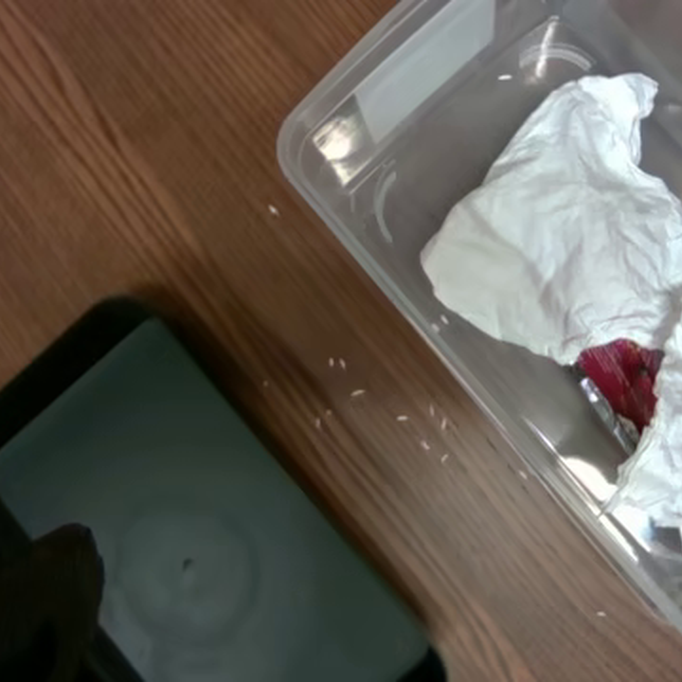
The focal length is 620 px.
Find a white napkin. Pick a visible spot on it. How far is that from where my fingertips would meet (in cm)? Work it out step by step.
Where the fingertips would meet: pixel (393, 561), depth ≈ 9.5 cm
White napkin: pixel (567, 258), depth ≈ 30.5 cm
Forward = object depth - fingertip depth = 30.5 - 9.5 = 21.0 cm
Right of the fingertips ≈ 8.4 cm
Down from the fingertips ≈ -7.6 cm
Distance = √(forward² + right² + down²) = √(21.0² + 8.4² + (-7.6)²) = 23.9 cm
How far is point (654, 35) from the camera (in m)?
0.32
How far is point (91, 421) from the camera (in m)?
0.36
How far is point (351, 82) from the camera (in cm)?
25.2
